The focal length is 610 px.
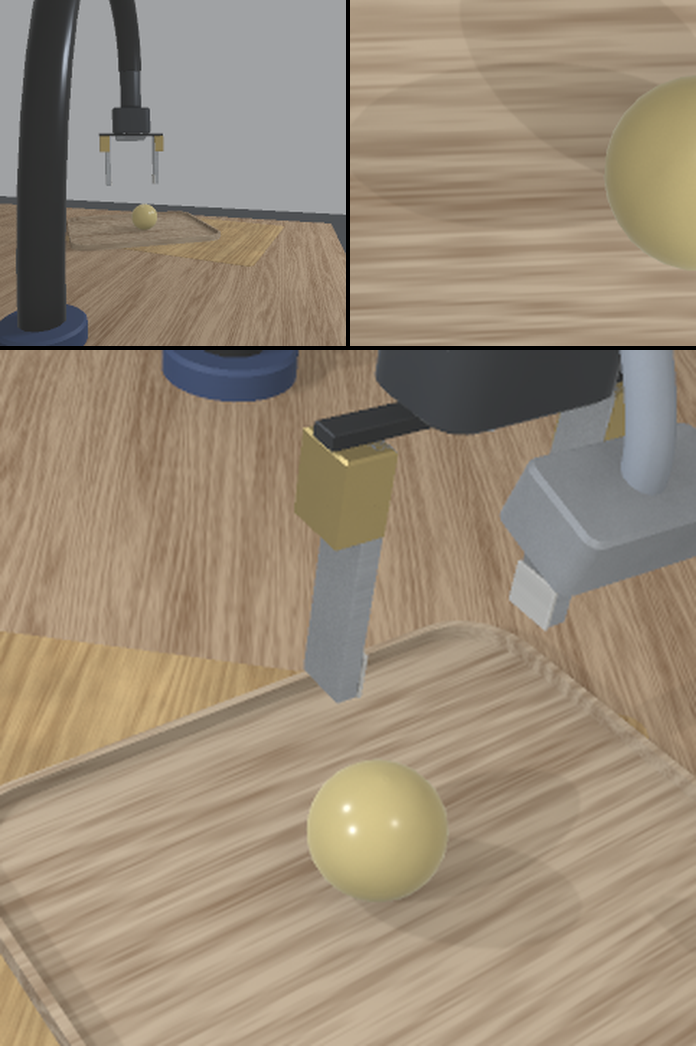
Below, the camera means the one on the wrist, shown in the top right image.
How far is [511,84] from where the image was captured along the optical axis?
0.653 ft

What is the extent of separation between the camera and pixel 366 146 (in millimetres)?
215

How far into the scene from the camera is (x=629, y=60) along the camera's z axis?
19.0 centimetres

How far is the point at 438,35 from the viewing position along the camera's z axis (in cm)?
19.8

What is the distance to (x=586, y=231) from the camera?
21.2 cm

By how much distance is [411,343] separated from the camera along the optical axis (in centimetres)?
23.8
